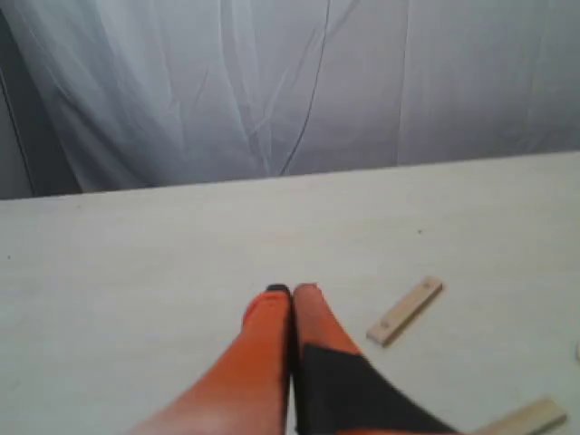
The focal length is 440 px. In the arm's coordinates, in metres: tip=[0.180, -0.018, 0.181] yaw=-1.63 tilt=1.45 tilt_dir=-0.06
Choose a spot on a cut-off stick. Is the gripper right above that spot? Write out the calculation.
Cut-off stick: at (526, 419)
Where the gripper would land: below the picture
Error right in the picture ≈ 0.169 m
Error up in the picture ≈ 0.120 m
Picture right, in the arm's axes = (cos(yaw), sin(yaw)) = (cos(-1.63), sin(-1.63)) = (-0.059, -0.998)
Picture up, in the arm's axes = (-sin(yaw), cos(yaw)) = (0.998, -0.059)
Move = error right · picture right + error up · picture up = 0.169 · (-0.059, -0.998) + 0.120 · (0.998, -0.059) = (0.110, -0.176) m
New position = tip + move = (0.180, -0.018) + (0.110, -0.176) = (0.290, -0.194) m
Length of the move = √(0.110² + (-0.176)²) = 0.208 m
Lined up (within 0.02 m)? 0.208 ≥ 0.02, so no
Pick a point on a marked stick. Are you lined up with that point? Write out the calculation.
Marked stick: at (404, 311)
Where the gripper would land: below the picture
Error right in the picture ≈ 0.109 m
Error up in the picture ≈ 0.233 m
Picture right, in the arm's axes = (cos(yaw), sin(yaw)) = (cos(-1.63), sin(-1.63)) = (-0.059, -0.998)
Picture up, in the arm's axes = (-sin(yaw), cos(yaw)) = (0.998, -0.059)
Move = error right · picture right + error up · picture up = 0.109 · (-0.059, -0.998) + 0.233 · (0.998, -0.059) = (0.226, -0.123) m
New position = tip + move = (0.180, -0.018) + (0.226, -0.123) = (0.406, -0.141) m
Length of the move = √(0.226² + (-0.123)²) = 0.257 m
Lined up (within 0.02 m)? 0.257 ≥ 0.02, so no
